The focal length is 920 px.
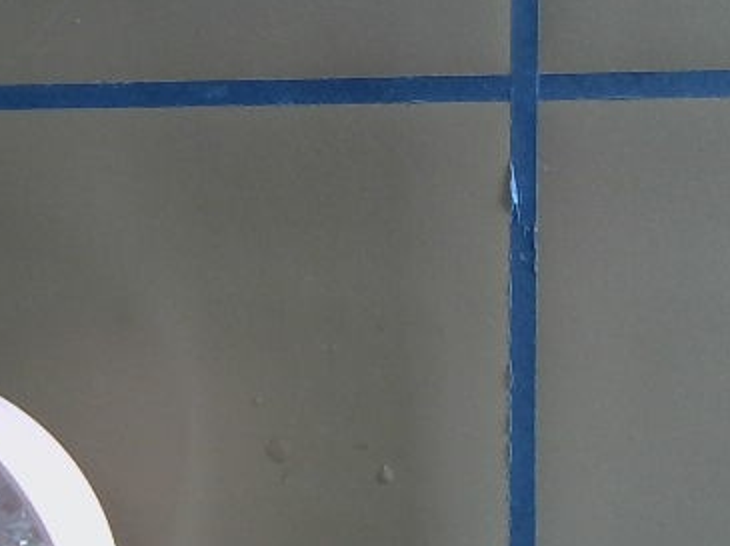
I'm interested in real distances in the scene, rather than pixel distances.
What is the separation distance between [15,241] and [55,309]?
3.2cm

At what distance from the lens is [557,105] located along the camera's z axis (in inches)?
13.69

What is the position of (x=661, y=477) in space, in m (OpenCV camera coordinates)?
(0.113, 0.078, 0.349)

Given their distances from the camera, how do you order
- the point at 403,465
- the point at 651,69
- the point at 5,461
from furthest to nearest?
the point at 403,465, the point at 651,69, the point at 5,461

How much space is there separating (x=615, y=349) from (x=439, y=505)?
0.301 feet

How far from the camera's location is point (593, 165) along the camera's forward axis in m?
0.347

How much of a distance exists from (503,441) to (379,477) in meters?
0.051

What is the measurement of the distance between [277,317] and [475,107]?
0.113 meters

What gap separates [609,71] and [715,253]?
0.080 m

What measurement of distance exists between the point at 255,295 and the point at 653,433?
6.43 inches

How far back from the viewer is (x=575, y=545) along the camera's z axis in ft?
1.165

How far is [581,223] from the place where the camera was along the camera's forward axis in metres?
0.349

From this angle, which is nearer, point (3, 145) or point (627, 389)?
point (627, 389)

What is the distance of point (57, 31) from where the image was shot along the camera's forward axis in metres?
0.379

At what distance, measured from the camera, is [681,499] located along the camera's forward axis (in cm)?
34.8

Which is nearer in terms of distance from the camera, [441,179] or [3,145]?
[441,179]

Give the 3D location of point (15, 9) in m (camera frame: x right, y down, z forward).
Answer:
(-0.142, -0.107, 0.381)

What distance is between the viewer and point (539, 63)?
34.8cm

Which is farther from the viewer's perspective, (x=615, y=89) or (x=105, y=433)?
(x=105, y=433)

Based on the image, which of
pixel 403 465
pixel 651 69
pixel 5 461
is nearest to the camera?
pixel 5 461

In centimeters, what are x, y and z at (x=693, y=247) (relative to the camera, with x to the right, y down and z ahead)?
(12.4, -1.0, 34.2)

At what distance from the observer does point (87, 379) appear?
0.384 m

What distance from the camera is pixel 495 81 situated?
351mm
